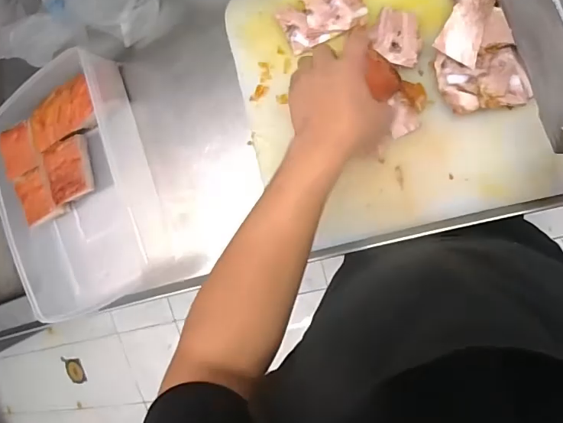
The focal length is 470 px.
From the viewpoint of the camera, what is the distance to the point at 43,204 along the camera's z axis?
65.5cm

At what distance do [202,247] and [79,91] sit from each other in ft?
0.945

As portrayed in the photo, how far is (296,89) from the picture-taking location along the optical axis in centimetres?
45.6

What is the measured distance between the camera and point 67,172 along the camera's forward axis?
640 mm

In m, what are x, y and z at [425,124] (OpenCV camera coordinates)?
(0.157, -0.099, 0.504)

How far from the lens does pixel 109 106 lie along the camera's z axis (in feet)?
1.911

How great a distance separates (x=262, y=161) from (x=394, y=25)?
22.1 cm

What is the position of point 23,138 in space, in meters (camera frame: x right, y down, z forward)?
(-0.394, -0.119, 0.630)

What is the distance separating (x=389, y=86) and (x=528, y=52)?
15.8cm

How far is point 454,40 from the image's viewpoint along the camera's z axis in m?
0.448

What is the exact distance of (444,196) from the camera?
0.497 meters

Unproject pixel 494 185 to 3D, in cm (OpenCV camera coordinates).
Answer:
(23.2, -3.3, 48.0)

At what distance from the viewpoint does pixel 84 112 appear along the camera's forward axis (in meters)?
0.611

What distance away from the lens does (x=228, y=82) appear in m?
0.612

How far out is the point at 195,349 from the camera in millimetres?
364
